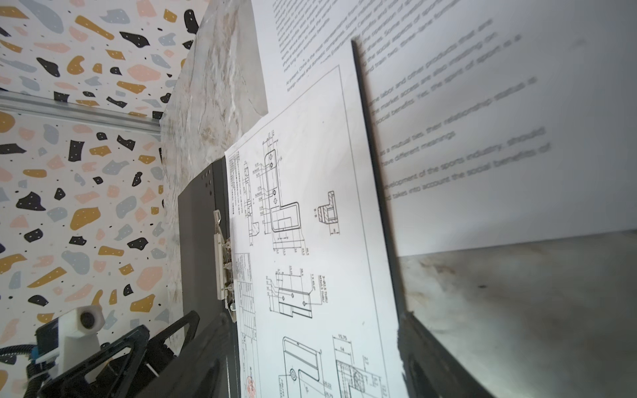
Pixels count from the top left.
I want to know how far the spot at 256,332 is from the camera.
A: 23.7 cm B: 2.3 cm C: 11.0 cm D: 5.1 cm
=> A
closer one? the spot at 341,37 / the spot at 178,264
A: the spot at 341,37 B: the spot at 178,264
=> A
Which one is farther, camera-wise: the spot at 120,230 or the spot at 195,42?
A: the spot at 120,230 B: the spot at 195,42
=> A
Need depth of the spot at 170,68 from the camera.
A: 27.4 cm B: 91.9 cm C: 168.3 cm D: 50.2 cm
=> D
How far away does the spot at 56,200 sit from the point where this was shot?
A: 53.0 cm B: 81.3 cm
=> A
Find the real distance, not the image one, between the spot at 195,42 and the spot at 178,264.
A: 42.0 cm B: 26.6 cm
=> A
